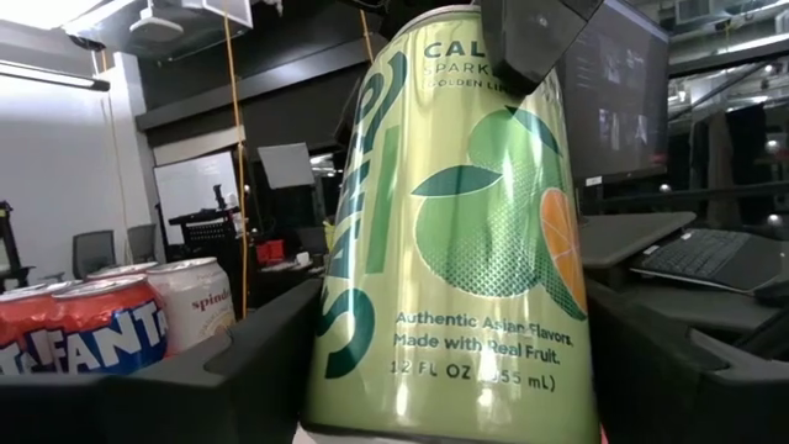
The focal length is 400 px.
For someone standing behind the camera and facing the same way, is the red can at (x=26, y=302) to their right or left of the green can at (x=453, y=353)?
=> left
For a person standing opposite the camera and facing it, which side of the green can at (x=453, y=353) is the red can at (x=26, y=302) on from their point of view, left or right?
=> right
